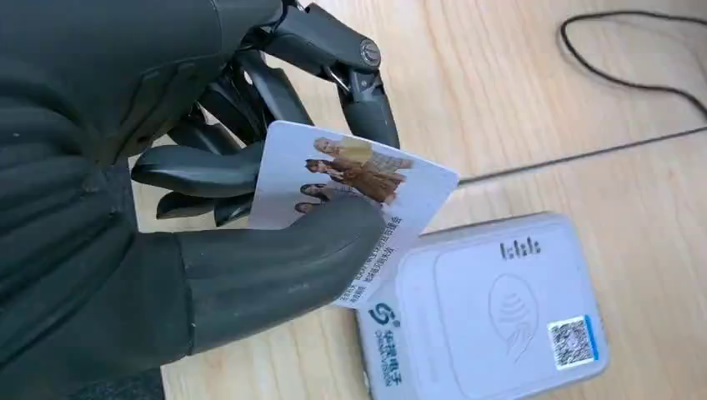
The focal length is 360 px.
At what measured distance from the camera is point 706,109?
298mm

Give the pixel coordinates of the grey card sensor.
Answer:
[493,309]
